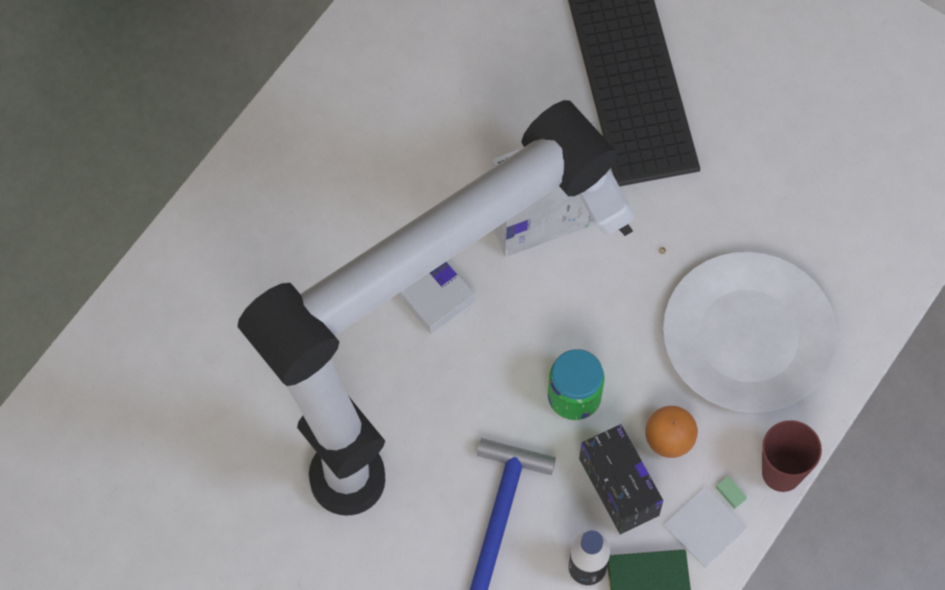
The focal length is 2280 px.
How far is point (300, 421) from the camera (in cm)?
304.8
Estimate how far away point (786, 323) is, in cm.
333.8
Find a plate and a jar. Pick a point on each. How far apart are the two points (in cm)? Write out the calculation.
Plate: pixel (750, 332), depth: about 333.2 cm
Jar: pixel (576, 384), depth: about 320.1 cm
Gap in the image plane: about 27.0 cm
Depth gap = 333.2 - 320.1 = 13.1 cm
Total distance = sqrt(gap in the image plane^2 + depth gap^2) = sqrt(27.0^2 + 13.1^2) = 30.0 cm
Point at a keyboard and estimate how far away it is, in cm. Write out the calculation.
Position in the image: (634, 89)
Edges: (593, 96), (674, 75)
Size in pixels = sqrt((674 - 593)^2 + (96 - 75)^2) = 84 px
Physical size: about 12.9 cm
Depth = focal length * physical size / size in pixels = 2280 * 12.9 / 84 = 350.1 cm
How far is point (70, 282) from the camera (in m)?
4.160
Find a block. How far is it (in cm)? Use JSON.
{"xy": [731, 492], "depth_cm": 322.8}
